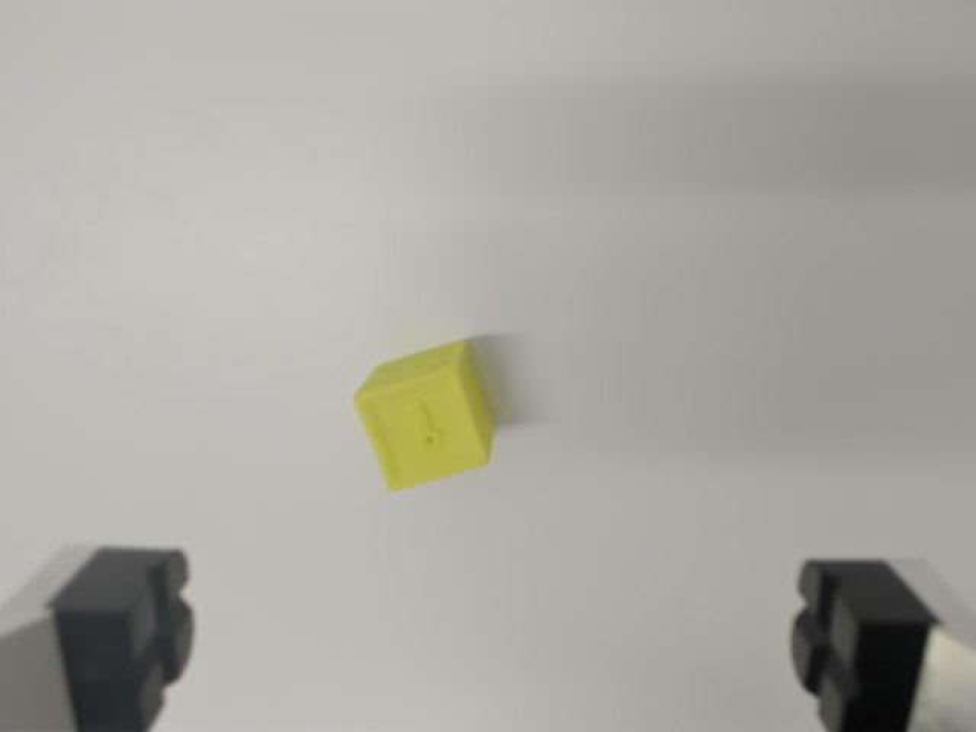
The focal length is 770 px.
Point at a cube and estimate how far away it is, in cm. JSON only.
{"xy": [427, 426], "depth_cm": 38.4}
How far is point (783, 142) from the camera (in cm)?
38.7
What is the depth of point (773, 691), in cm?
47.1
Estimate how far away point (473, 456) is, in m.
0.384
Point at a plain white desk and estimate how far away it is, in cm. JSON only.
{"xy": [732, 229], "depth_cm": 39.9}
